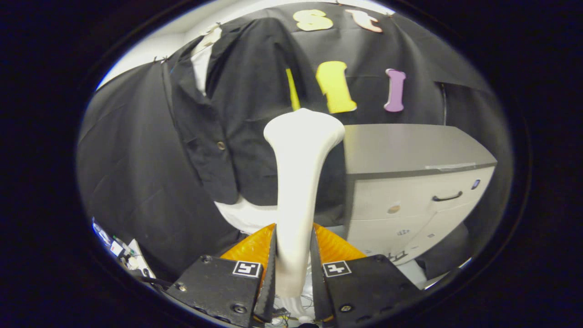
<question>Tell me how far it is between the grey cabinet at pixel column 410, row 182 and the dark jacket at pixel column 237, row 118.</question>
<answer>39 cm</answer>
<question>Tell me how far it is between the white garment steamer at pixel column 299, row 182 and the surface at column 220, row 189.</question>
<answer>35 cm</answer>
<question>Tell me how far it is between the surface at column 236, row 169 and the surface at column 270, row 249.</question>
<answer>30 cm</answer>
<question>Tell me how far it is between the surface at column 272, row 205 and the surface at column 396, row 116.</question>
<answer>77 cm</answer>
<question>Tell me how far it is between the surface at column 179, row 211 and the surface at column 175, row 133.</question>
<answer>66 cm</answer>
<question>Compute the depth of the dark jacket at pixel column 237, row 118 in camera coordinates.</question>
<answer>28 cm</answer>
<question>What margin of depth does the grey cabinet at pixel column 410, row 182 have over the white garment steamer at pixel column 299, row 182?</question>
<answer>9 cm</answer>
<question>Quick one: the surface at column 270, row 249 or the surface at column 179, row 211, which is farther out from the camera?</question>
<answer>the surface at column 179, row 211</answer>
